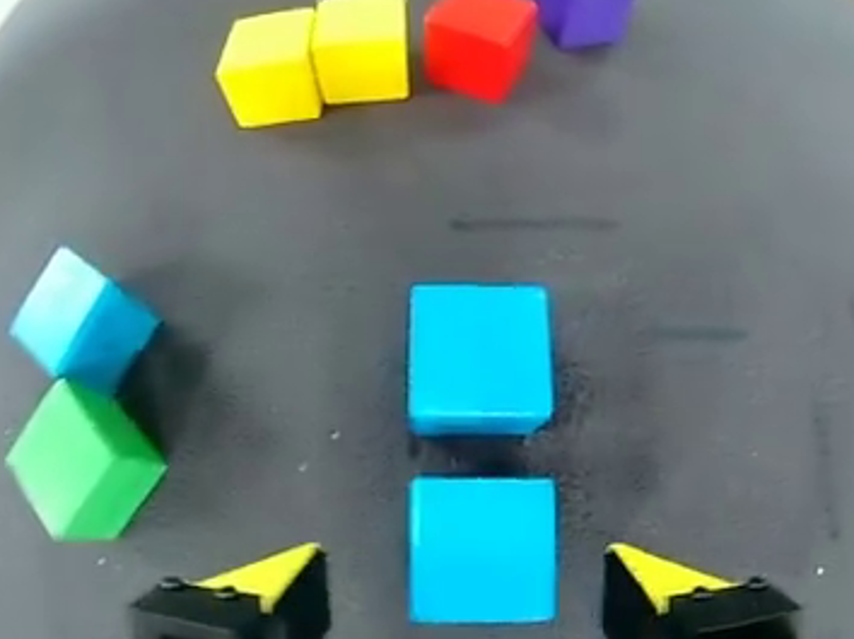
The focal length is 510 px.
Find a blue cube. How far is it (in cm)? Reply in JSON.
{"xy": [481, 550], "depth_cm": 9.8}
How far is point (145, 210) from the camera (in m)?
0.144
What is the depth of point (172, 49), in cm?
16.6
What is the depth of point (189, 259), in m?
0.141
